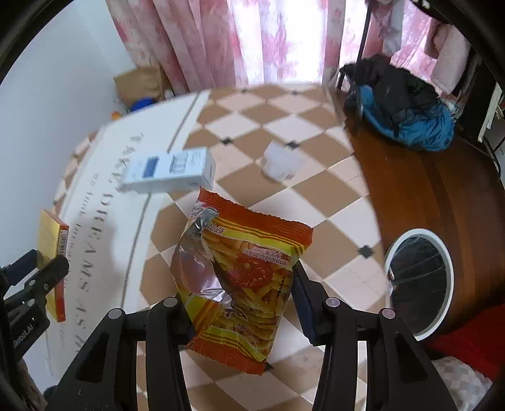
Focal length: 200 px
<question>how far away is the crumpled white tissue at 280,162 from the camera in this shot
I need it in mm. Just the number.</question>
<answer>215</answer>
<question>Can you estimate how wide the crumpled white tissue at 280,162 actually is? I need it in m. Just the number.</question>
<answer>0.049</answer>
